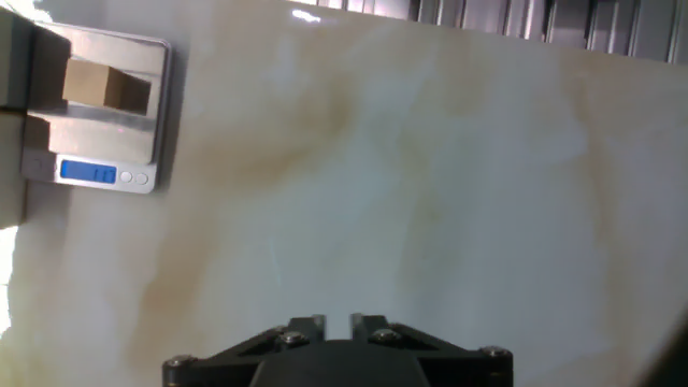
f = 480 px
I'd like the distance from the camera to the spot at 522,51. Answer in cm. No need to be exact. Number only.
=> 43
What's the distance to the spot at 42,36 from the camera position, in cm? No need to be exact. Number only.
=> 38
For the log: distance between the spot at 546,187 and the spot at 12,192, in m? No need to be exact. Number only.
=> 0.44
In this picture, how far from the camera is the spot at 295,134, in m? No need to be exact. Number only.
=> 0.42
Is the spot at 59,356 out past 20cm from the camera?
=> yes
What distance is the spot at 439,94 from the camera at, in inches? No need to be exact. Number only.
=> 17
